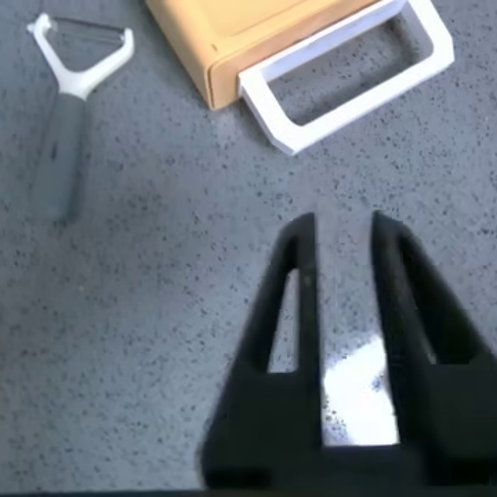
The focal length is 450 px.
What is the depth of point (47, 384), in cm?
29.3
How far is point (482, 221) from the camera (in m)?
0.351
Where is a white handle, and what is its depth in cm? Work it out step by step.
Location: (291, 137)
Endpoints: (326, 29), (371, 110)
Apparent size = √((371 - 326)² + (110 - 29)²) = 93 px
True size ≈ 5.9 cm
Depth = focal length × true size / apparent size = 450 × 5.9 / 93 = 28.5 cm
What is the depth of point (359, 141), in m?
0.339
